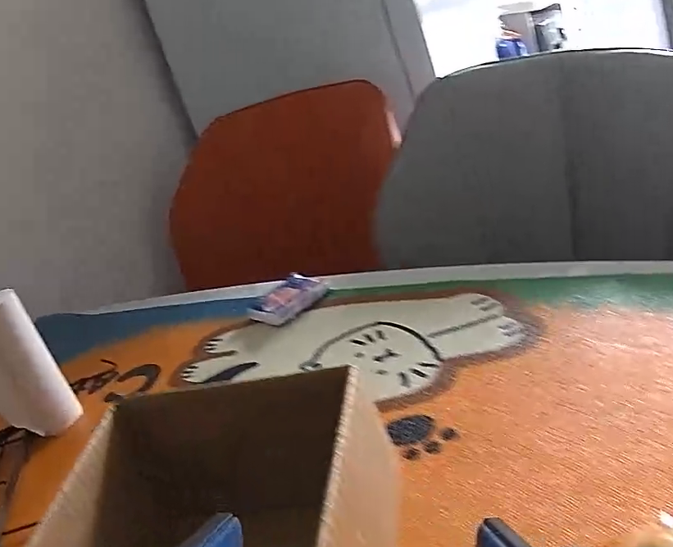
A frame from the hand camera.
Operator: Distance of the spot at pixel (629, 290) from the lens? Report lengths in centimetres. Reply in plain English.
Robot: From where the picture was taken, the spot at pixel (629, 290) is about 46.9 centimetres away.
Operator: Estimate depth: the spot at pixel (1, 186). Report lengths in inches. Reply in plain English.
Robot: The camera is separated from the spot at pixel (1, 186) by 34.9 inches.
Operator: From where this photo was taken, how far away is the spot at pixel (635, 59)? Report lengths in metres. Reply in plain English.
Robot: Seen from the camera, the spot at pixel (635, 59) lies at a depth of 0.627 metres.
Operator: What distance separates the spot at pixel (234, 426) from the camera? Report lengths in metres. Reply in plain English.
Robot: The distance from the camera to the spot at pixel (234, 426) is 0.333 metres.
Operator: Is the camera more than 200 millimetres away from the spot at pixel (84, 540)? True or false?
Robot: True.
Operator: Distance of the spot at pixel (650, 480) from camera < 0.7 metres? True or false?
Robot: True.
